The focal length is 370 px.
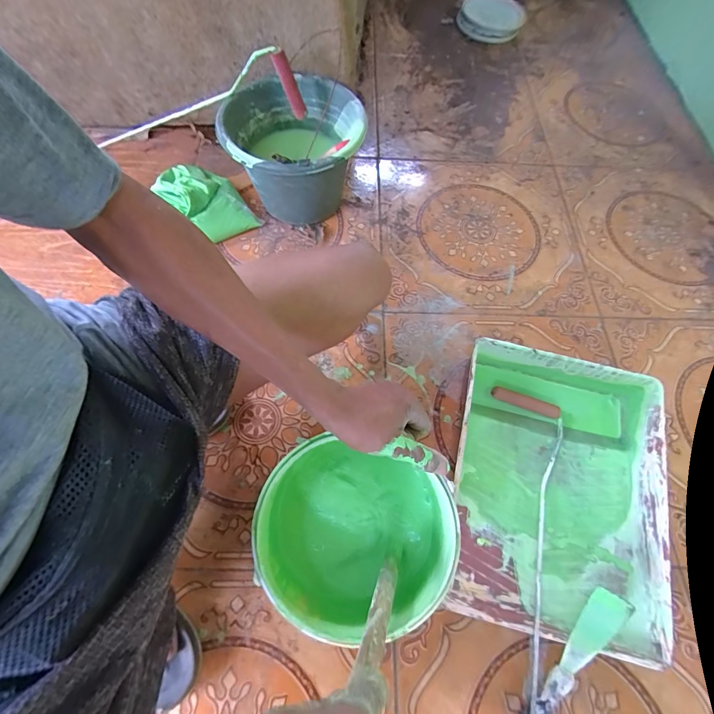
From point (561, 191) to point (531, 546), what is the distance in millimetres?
742

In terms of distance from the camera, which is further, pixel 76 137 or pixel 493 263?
pixel 493 263

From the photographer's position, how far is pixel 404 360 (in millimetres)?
625

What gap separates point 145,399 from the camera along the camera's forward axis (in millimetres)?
308

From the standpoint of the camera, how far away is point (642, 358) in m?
0.648

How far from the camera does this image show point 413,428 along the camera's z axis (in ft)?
1.193

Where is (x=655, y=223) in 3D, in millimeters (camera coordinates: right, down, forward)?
(644, -287, 791)

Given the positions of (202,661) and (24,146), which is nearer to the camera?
(24,146)

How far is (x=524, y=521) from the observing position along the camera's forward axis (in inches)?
19.79

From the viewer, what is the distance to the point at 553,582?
465 millimetres

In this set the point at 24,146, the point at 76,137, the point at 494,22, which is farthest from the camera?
the point at 494,22

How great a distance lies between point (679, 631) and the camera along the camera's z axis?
1.598 ft

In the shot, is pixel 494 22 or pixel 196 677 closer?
pixel 196 677

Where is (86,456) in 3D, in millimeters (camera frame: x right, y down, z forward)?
(-172, 63, 234)

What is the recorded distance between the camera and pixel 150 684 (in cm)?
30.6

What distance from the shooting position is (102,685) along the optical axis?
0.254 meters

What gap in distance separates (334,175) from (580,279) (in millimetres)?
510

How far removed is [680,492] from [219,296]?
2.313 ft

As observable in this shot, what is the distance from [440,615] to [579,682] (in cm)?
18.5

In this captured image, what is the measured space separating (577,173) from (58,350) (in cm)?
102.1

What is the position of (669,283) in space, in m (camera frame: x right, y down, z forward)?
(0.616, -0.144, 0.721)

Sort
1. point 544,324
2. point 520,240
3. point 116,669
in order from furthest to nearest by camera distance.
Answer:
point 520,240 > point 544,324 > point 116,669

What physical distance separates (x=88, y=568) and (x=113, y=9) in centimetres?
86.9
